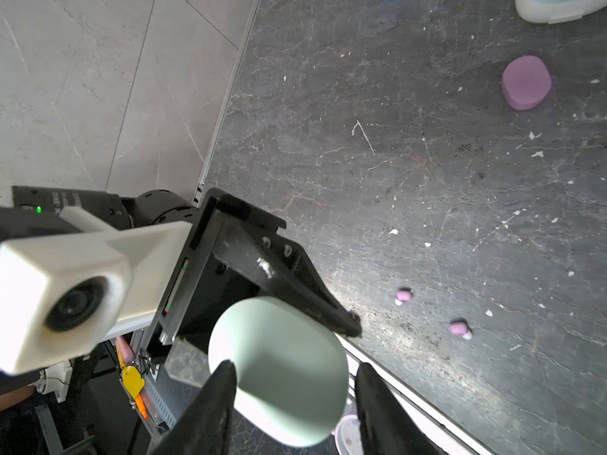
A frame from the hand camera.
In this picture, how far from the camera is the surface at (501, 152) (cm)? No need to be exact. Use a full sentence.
The surface at (501, 152) appears at a camera distance of 36 centimeters.
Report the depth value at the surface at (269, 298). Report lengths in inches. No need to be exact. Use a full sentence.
Measured from the camera, the surface at (269, 298) is 4 inches away.
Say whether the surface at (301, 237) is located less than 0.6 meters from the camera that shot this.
Yes
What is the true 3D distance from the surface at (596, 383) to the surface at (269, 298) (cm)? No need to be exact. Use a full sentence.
The distance from the surface at (596, 383) to the surface at (269, 298) is 42 centimeters.
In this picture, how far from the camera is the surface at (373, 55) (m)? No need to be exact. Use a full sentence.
Measured from the camera, the surface at (373, 55) is 0.45 meters away.
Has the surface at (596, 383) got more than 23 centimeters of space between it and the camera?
Yes
